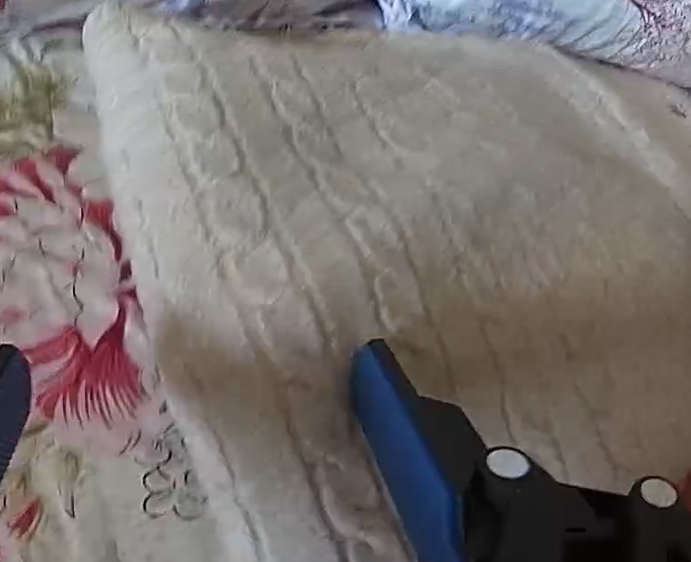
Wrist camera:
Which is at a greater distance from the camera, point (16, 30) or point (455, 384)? point (16, 30)
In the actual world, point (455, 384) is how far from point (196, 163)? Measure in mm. approx. 88 millimetres
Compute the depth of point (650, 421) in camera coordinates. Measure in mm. approx. 156 millimetres
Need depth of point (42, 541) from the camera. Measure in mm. approx. 120 millimetres
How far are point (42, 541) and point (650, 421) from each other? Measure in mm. approx. 176 millimetres
